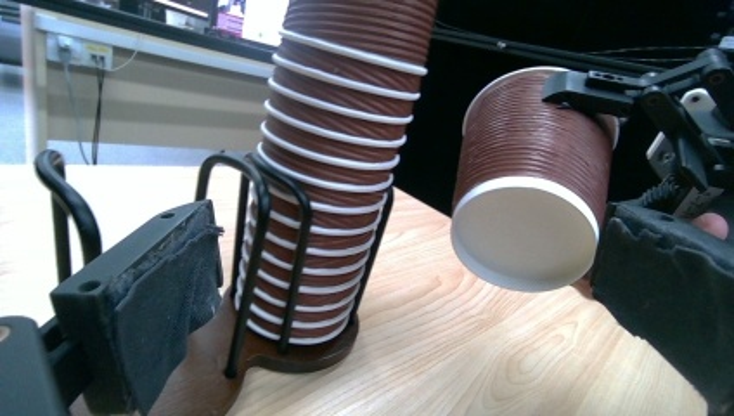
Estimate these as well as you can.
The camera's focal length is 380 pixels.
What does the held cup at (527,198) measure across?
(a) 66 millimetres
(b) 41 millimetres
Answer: a
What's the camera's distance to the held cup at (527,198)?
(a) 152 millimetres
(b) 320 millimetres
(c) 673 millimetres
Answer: a
